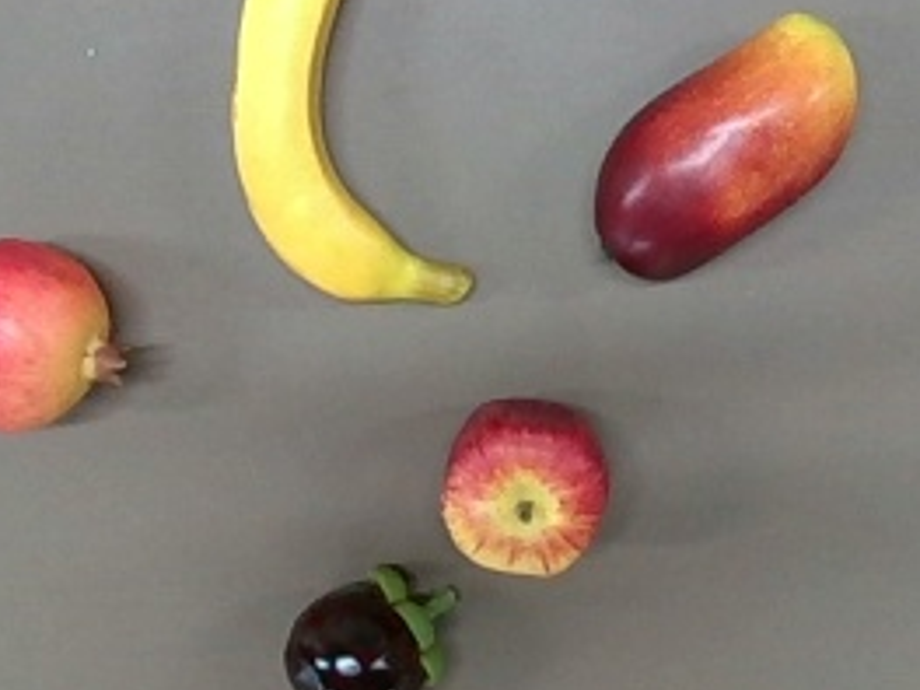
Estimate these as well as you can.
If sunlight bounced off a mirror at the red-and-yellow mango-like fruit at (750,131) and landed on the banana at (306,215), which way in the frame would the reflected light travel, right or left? left
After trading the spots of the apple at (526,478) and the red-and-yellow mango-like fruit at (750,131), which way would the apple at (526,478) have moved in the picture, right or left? right
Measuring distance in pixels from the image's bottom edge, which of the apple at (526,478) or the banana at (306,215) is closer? the apple
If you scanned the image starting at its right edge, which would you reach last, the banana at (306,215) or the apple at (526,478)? the banana
